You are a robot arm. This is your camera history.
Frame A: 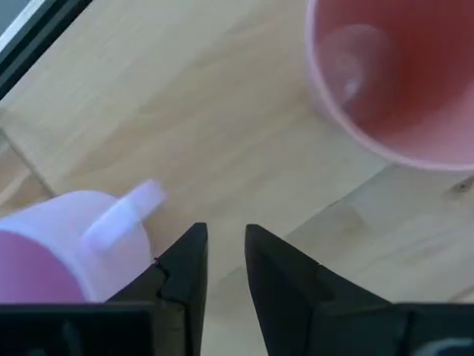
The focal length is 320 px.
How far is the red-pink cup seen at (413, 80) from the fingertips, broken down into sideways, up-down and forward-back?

Right: 111 mm / up: 48 mm / forward: 90 mm.

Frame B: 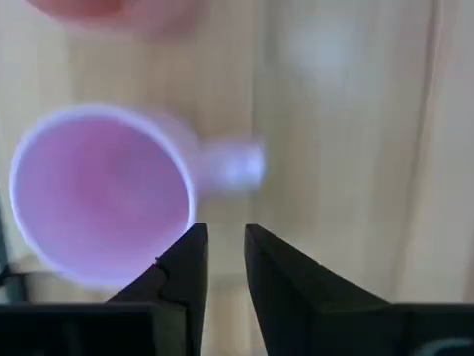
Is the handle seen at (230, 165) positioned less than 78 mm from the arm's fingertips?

No.

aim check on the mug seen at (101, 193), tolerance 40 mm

No.

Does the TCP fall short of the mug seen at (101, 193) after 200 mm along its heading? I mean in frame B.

No.

